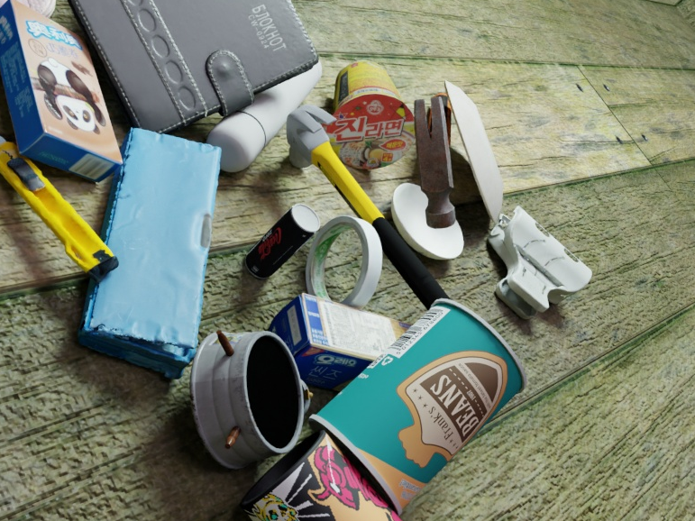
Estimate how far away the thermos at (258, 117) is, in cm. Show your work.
Edges: (220, 165), (321, 64)
Real size across the view ≈ 15.2 cm
Apparent size = √((321 − 220)² + (165 − 64)²) = 143 px
Focal length ≈ 830 px
Depth = focal length × real size / apparent size = 830 × 15.2 / 143 = 88.2 cm
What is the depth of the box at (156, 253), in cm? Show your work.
Edges: (182, 137), (129, 363)
Real size across the view ≈ 19.2 cm
Apparent size = √((182 − 129)² + (363 − 137)²) = 232 px
Depth = focal length × real size / apparent size = 830 × 19.2 / 232 = 68.7 cm
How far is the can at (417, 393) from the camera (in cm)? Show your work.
Edges: (359, 460), (497, 332)
Real size across the view ≈ 14.9 cm
Apparent size = √((497 − 359)² + (460 − 332)²) = 188 px
Depth = focal length × real size / apparent size = 830 × 14.9 / 188 = 65.8 cm
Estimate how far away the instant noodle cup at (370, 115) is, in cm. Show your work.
Edges: (369, 61), (369, 170)
Real size across the view ≈ 12.8 cm
Apparent size = 170 − 61 = 109 px
Depth = focal length × real size / apparent size = 830 × 12.8 / 109 = 97.5 cm
